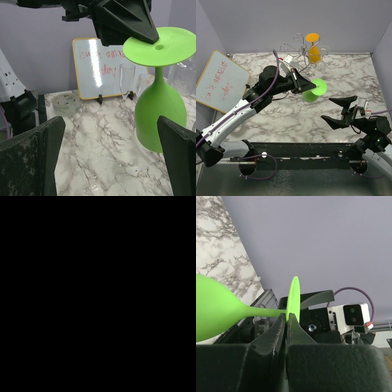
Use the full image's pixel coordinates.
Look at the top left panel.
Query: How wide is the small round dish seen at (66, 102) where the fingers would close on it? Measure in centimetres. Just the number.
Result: 10.8
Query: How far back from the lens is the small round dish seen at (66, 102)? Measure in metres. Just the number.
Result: 0.642
